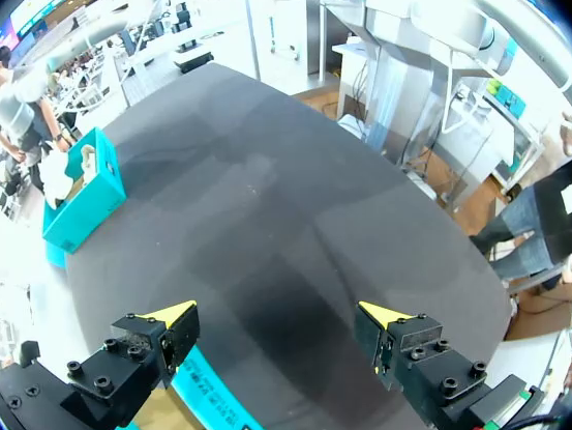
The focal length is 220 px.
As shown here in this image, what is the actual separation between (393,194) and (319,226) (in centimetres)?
21.2

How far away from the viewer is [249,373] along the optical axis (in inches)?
12.79

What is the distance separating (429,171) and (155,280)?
190.7 cm

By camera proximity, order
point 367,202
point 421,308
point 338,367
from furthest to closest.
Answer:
point 367,202, point 421,308, point 338,367

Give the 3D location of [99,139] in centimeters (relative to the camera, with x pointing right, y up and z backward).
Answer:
(-64.0, 27.2, -51.9)

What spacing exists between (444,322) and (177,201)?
2.298 ft

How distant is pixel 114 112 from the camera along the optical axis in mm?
2050

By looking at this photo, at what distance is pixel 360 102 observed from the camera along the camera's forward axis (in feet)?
4.00

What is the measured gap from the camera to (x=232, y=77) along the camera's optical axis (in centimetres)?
81.9

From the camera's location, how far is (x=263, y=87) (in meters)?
0.75

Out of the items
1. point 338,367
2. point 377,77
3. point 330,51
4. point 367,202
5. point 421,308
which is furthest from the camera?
point 330,51

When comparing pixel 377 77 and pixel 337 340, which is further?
pixel 377 77

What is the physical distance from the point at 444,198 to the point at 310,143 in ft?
4.57

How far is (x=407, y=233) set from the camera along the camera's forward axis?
1.460ft

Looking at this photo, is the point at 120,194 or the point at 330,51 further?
the point at 330,51

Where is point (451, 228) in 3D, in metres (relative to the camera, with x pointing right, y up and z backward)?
(0.425, -0.030, -0.443)

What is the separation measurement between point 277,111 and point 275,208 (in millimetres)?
368

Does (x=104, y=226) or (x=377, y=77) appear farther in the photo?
(x=377, y=77)

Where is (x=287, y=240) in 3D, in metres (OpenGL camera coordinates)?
(0.002, -0.053, -0.450)

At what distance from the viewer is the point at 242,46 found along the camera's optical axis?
9.401ft

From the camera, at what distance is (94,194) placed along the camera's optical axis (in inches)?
16.71

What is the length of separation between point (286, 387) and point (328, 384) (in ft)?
0.26

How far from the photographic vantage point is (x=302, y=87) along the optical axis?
1.91 meters
